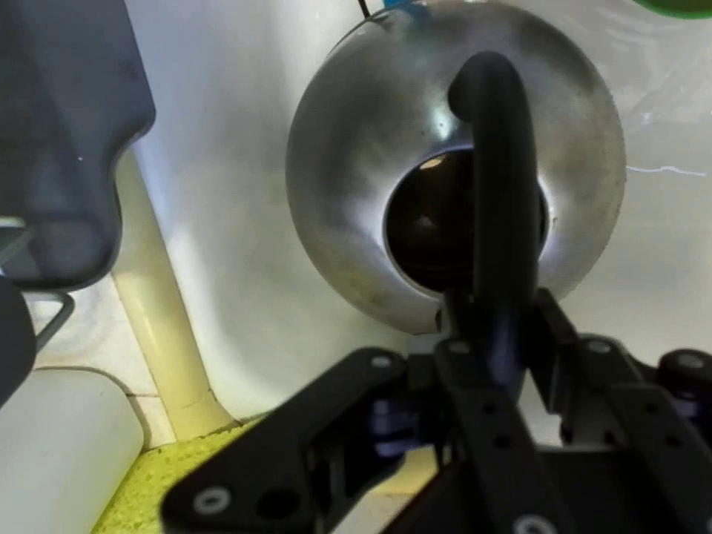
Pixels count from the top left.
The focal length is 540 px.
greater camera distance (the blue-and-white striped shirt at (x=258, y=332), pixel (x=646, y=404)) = No blue-and-white striped shirt in view
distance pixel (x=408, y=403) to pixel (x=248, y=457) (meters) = 0.04
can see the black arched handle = 1
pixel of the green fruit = Not in view
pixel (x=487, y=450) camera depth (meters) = 0.08
